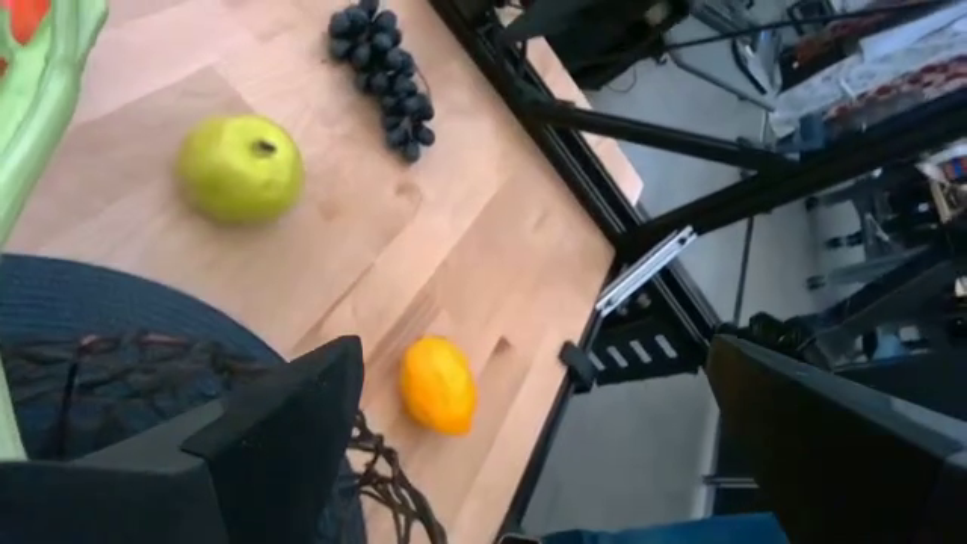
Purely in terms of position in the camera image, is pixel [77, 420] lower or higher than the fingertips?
Pixel [77, 420] is lower in the camera image.
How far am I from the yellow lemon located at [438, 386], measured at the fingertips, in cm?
It measures 26 centimeters.
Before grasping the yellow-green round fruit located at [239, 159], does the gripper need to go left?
Yes.
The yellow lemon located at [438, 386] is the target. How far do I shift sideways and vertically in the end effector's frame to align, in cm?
The in-plane displacement from the gripper axis to the yellow lemon located at [438, 386] amounts to 5 centimeters left and 14 centimeters down.
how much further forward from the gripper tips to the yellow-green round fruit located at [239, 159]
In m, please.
About 0.20 meters along the axis.
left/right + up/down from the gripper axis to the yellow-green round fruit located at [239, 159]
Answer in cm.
Move the gripper 16 centimeters left and 2 centimeters up.
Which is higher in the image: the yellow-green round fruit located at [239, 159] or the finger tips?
In the image, the yellow-green round fruit located at [239, 159] appears higher than the finger tips.
